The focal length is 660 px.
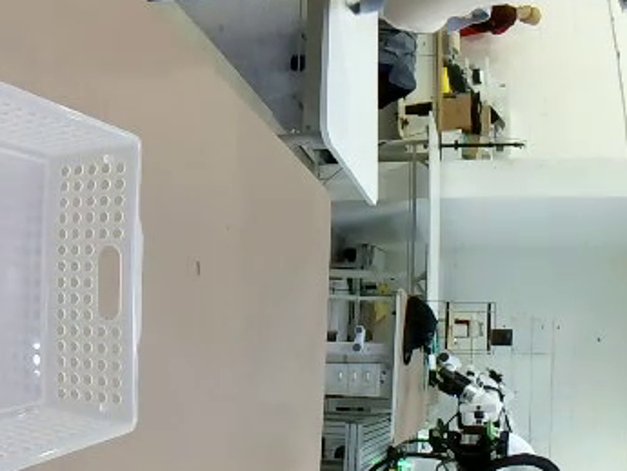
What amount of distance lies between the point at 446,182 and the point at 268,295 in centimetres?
364.8

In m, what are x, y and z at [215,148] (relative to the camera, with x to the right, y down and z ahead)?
(-0.114, -0.102, 0.758)

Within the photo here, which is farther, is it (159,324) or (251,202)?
(251,202)

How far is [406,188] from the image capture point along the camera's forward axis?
4529 mm

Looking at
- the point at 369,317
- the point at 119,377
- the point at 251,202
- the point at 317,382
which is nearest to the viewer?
the point at 119,377

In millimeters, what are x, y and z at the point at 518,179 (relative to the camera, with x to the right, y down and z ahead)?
(1370, -391, 4261)

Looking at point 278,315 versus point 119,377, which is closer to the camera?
point 119,377

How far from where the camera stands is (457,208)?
4.566 m

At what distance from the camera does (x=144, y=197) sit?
0.604 m

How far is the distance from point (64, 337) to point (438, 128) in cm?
379.7

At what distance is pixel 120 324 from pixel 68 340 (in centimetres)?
4.9

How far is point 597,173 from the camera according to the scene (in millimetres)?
4101

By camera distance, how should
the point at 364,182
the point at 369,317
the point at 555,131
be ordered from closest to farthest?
the point at 364,182 < the point at 369,317 < the point at 555,131

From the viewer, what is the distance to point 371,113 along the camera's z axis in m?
1.744

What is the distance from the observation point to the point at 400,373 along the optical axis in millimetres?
2401

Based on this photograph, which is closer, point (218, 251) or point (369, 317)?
point (218, 251)

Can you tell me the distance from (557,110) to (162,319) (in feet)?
13.143

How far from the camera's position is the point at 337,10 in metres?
1.414

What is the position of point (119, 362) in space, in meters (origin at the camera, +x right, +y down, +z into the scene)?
(-0.137, 0.088, 0.444)

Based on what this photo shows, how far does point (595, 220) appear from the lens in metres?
4.395

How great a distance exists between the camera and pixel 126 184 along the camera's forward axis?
0.451m

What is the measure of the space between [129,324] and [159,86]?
0.927 feet

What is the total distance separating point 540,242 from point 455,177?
958 mm
